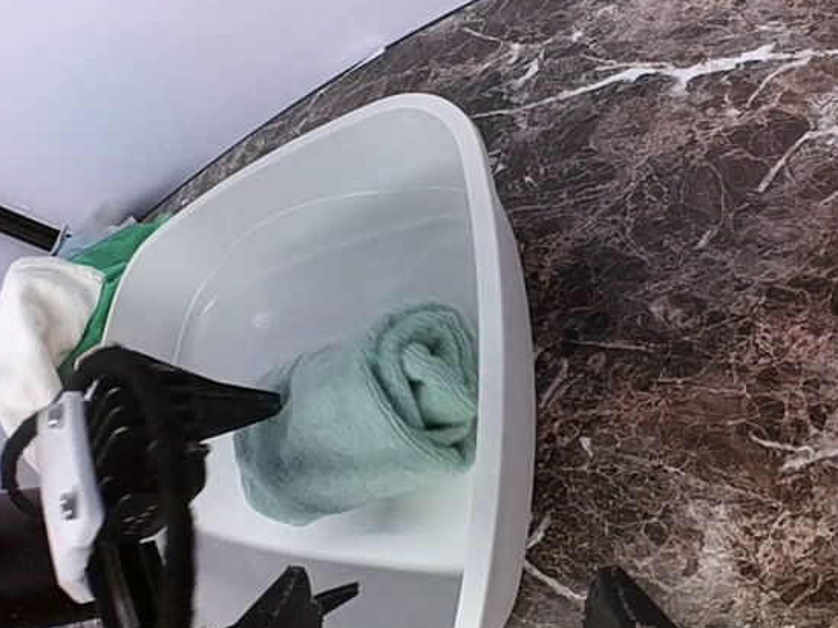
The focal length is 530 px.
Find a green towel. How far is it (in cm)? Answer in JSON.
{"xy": [377, 420], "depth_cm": 20.2}
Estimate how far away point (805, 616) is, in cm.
14.3
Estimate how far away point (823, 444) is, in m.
0.159
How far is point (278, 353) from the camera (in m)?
0.348
